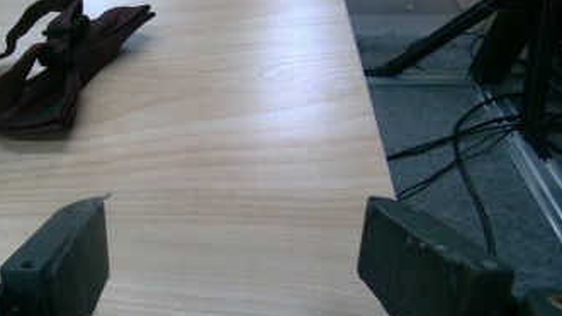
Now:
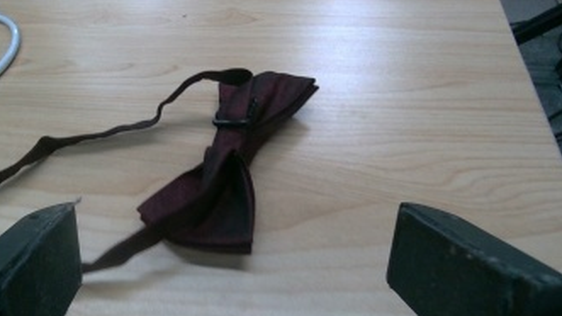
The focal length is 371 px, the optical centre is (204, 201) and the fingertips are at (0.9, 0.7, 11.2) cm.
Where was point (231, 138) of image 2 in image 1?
[55, 42]
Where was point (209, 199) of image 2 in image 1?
[35, 93]
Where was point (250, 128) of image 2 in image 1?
[80, 39]
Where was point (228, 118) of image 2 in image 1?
[53, 27]
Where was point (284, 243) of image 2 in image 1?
[106, 129]
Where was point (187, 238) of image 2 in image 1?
[5, 124]
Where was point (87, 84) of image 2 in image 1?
out of view
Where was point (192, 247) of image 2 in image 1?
[10, 133]
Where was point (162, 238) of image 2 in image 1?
out of view
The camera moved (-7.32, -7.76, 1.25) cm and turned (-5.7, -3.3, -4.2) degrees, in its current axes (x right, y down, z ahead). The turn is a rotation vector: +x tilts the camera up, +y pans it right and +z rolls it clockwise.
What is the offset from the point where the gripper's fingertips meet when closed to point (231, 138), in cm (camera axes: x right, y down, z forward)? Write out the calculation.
In image 1: (55, 42)
Lens distortion: small
Corrected for the turn = (55, 42) rotated by (5.7, 3.3, 4.2) degrees = (86, -10)
Shift in y = -10 - 138 = -148 px
Pixels from centre = -10 - 201 = -211 px
Depth = (focal length * move down - pixels from centre * move ahead) / shift = (371 * (-7.76) - (-211) * 1.25) / (-148) = (-2878.96 - (-263.75)) / (-148) = -2615.21 / (-148) = 17.7 cm
Right of the camera = (x - centre x) * depth / focal length = (231 - 204) * 17.7 / 371 = 1.3 cm
Down from the camera = (y - centre y) * depth / focal length = (138 - 201) * 17.7 / 371 = -3.0 cm
Offset = (right, down, depth) - fingertips = (1.3, -3.0, 17.7) - (0.9, 0.7, 11.2) = (0.4, -3.7, 6.5) cm
Is that point where the fingertips would close? no
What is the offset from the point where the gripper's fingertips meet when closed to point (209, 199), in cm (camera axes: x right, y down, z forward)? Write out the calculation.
In image 1: (35, 93)
Lens distortion: small
Corrected for the turn = (35, 93) rotated by (5.7, 3.3, 4.2) degrees = (64, 43)
Shift in y = 43 - 199 = -156 px
Pixels from centre = 43 - 201 = -158 px
Depth = (focal length * move down - pixels from centre * move ahead) / shift = (371 * (-7.76) - (-158) * 1.25) / (-156) = (-2878.96 - (-197.5)) / (-156) = -2681.46 / (-156) = 17.2 cm
Right of the camera = (x - centre x) * depth / focal length = (209 - 204) * 17.2 / 371 = 0.2 cm
Down from the camera = (y - centre y) * depth / focal length = (199 - 201) * 17.2 / 371 = -0.1 cm
Offset = (right, down, depth) - fingertips = (0.2, -0.1, 17.2) - (0.9, 0.7, 11.2) = (-0.7, -0.8, 6.0) cm
Is that point where the fingertips would close? no
